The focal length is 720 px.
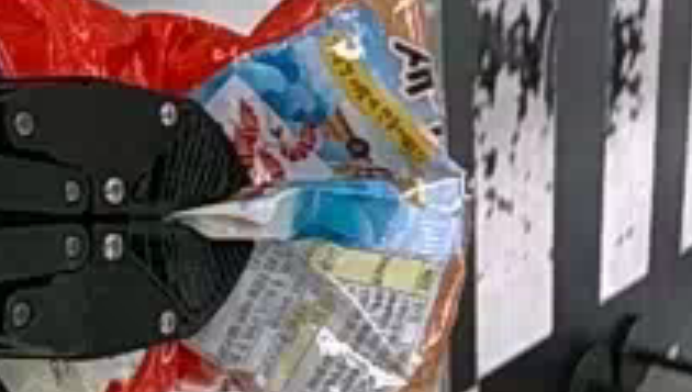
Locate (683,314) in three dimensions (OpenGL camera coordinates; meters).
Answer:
(1.561, -0.552, -3.087)

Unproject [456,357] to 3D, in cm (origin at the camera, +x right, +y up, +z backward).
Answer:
(30.9, -45.1, -195.9)

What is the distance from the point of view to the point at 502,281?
2.065m

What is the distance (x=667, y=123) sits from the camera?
8.862 ft

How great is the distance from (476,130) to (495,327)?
23.78 inches

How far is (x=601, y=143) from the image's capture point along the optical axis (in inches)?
92.55

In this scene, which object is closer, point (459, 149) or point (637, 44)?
point (459, 149)

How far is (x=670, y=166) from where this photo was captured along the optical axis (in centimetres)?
277.2

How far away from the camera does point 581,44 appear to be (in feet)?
7.189

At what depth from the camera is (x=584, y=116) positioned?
89.05 inches

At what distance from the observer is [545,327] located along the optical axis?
7.442ft

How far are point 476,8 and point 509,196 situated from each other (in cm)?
54.5

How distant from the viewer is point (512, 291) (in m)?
2.109

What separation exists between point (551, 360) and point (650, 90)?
42.78 inches

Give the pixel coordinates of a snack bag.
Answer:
(347, 100)

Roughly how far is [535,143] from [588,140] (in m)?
0.318
